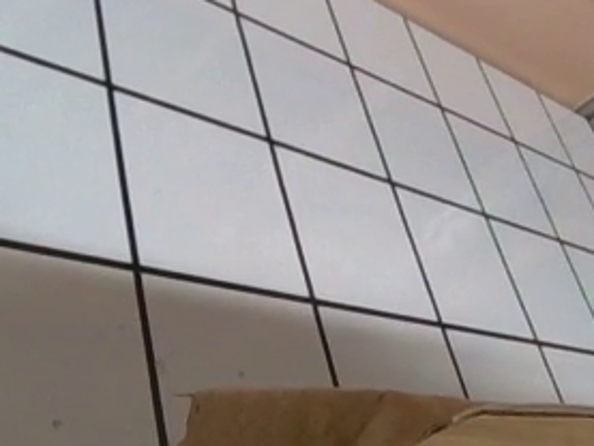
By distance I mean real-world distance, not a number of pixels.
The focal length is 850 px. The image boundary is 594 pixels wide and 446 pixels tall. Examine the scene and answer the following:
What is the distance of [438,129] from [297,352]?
0.935 feet

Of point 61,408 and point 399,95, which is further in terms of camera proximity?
point 399,95

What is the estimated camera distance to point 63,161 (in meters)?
0.355

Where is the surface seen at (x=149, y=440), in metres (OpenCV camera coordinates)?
(-0.053, 0.078, 0.309)

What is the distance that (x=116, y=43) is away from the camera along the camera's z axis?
1.387 ft

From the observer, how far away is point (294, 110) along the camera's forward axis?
0.501 meters

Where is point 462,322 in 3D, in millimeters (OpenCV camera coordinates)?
(97, 58, 496)

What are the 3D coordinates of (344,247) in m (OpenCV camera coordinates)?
(0.026, 0.013, 0.456)

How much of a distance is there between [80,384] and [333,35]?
0.357m

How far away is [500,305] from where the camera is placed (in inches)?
21.17

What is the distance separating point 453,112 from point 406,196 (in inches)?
5.94

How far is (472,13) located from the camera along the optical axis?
0.766 metres

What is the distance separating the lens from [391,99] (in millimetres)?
594

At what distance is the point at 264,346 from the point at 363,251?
0.368 feet

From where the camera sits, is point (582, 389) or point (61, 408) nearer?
point (61, 408)

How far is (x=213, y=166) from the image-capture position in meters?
0.421

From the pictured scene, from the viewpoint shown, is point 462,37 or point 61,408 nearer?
point 61,408

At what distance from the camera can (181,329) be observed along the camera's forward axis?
1.142 feet

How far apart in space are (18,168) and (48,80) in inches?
2.20

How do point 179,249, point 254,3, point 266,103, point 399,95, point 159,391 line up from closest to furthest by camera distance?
point 159,391, point 179,249, point 266,103, point 254,3, point 399,95

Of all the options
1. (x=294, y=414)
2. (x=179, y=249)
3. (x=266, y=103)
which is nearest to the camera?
(x=294, y=414)

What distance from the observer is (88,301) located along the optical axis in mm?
325

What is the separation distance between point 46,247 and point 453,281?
0.882 feet
